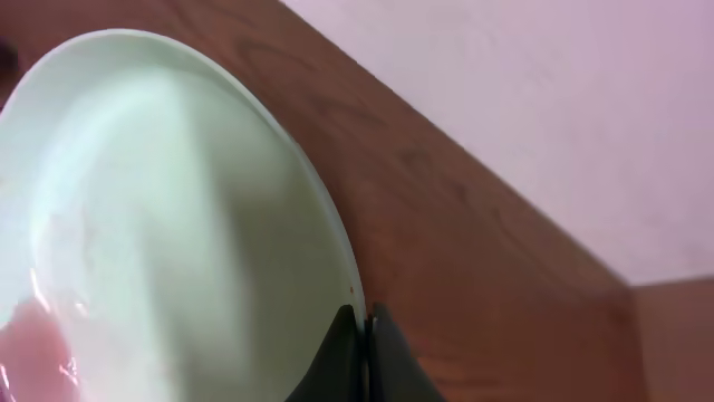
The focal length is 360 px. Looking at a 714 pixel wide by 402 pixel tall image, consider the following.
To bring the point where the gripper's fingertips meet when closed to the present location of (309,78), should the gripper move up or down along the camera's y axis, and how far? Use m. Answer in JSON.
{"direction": "up", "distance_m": 0.182}

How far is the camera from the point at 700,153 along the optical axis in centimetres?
45.7

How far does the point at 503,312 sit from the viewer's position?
0.471m

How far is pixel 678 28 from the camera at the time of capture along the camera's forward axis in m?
0.362

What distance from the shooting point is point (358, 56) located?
493 millimetres

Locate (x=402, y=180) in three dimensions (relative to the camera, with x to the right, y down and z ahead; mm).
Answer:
(62, -24, 461)

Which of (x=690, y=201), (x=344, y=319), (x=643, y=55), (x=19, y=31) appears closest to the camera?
(x=344, y=319)

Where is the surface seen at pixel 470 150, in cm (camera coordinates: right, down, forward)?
(18.1, -7.7, 56.4)

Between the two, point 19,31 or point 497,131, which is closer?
point 19,31

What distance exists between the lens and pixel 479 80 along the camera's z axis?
1.539 feet

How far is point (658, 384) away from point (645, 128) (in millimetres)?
424

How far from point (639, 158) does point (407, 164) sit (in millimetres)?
316

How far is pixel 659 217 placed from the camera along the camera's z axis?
553mm

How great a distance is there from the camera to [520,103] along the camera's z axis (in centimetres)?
47.6

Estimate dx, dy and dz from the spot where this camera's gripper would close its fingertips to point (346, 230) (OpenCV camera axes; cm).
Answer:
(-0.8, -0.2, 29.1)

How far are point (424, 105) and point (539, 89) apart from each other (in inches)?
5.89

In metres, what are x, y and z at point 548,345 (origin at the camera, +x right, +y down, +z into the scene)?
(0.268, 0.201, 0.494)

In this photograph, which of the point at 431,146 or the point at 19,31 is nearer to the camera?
the point at 19,31

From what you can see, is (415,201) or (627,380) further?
(627,380)

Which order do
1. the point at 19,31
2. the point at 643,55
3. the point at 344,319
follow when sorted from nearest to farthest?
the point at 344,319 < the point at 19,31 < the point at 643,55

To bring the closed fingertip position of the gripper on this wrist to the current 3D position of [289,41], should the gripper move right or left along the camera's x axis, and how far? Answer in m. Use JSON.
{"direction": "left", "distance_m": 0.079}

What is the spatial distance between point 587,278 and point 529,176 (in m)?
0.218

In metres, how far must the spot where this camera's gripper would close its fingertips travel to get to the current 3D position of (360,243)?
0.294

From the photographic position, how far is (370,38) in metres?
0.465

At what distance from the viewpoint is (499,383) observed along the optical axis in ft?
1.376

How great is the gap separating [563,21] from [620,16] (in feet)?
0.167
